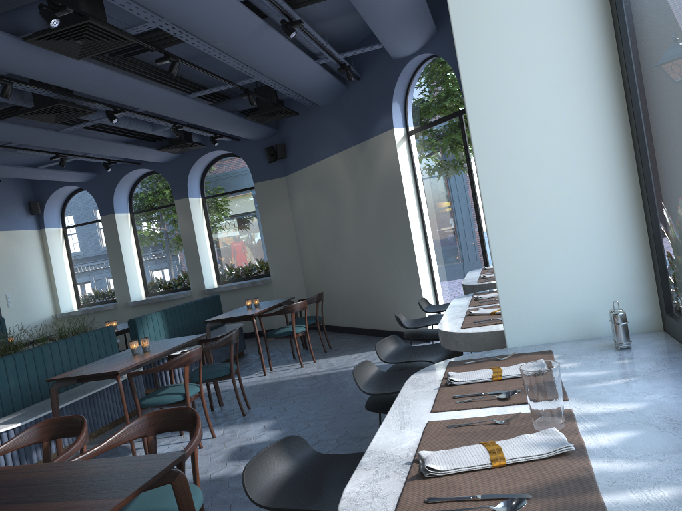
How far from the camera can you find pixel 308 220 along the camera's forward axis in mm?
9679

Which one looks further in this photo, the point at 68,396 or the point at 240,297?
the point at 240,297

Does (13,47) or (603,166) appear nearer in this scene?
(603,166)

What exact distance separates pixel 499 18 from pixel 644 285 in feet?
3.16

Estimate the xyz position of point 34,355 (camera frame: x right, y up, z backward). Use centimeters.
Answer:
(-288, -94, -555)

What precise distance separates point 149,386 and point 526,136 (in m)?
6.31

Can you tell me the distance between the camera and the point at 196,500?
2.56 m

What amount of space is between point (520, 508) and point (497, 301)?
2.18m

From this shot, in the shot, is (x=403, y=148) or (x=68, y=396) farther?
(x=403, y=148)

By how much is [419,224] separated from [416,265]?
0.52 metres

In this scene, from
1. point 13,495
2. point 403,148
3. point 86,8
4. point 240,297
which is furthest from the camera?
point 240,297

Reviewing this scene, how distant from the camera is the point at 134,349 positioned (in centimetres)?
539

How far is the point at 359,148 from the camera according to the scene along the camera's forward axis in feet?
26.2

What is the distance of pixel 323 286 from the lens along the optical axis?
960 cm

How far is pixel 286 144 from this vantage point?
32.4 feet

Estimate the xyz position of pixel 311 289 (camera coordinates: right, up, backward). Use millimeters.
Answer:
(-502, -581, -10010)

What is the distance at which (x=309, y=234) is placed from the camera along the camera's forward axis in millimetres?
9722

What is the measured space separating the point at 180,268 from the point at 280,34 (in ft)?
22.0

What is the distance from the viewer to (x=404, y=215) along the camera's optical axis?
7359 mm

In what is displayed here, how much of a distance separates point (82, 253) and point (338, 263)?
595 cm

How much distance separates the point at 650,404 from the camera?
48.7 inches

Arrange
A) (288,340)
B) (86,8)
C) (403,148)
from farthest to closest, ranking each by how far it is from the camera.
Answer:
(288,340) > (403,148) > (86,8)

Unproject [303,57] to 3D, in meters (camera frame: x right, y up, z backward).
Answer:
(-0.40, 2.12, -6.32)
